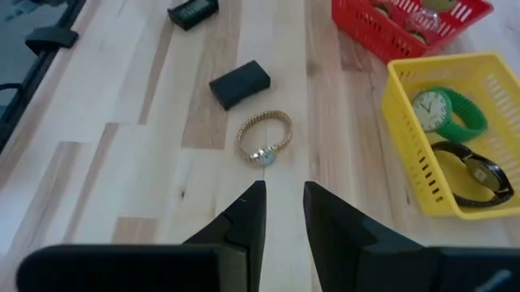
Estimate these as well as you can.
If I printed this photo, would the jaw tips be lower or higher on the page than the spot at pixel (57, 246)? Higher.
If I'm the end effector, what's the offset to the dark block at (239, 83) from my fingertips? 35 millimetres left; 20 millimetres up; 202 millimetres forward.
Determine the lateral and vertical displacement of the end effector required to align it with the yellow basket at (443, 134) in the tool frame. 169 millimetres right; 22 millimetres down.
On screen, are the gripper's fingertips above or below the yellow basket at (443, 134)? Below.
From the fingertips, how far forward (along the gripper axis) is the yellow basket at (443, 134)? 151 millimetres.
